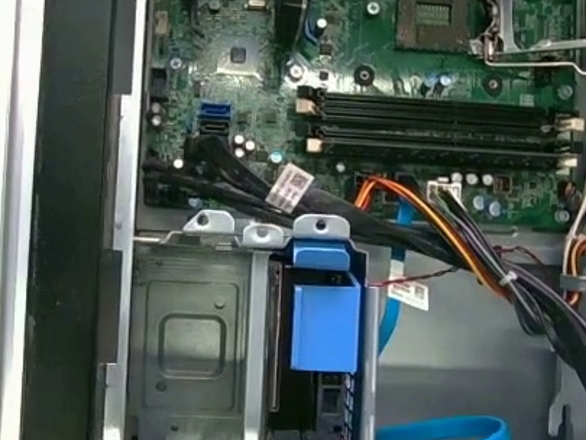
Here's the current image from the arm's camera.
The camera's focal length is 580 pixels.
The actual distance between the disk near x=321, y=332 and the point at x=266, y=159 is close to 15.8 centimeters.
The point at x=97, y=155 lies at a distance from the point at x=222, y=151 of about 11.0 centimeters.
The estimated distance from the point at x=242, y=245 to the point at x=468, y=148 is 16.7 centimeters.
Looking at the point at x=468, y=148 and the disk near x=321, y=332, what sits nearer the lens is the disk near x=321, y=332.
